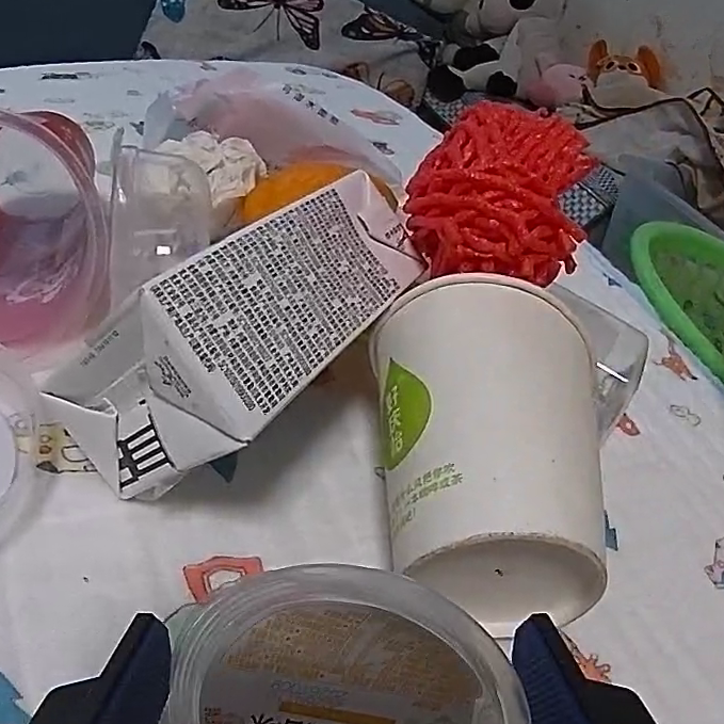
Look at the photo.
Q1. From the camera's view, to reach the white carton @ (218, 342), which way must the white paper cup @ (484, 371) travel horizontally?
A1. Left

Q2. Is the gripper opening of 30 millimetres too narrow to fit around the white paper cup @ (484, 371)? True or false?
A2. True

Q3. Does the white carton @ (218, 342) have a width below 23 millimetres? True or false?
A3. False

